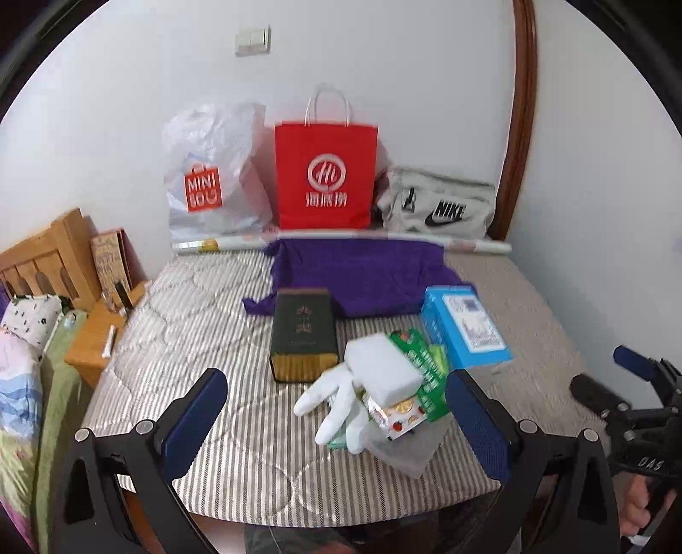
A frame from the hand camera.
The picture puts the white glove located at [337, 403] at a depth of 26 cm.
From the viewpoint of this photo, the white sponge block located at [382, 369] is 26 cm away.
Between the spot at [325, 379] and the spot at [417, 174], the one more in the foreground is the spot at [325, 379].
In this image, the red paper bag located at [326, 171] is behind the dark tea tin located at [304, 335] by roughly 24 cm.
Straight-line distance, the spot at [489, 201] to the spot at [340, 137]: 44 cm.
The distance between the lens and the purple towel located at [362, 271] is 52 cm.
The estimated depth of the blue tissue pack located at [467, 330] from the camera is 33 cm.
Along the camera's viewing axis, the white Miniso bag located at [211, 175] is 46 cm out.
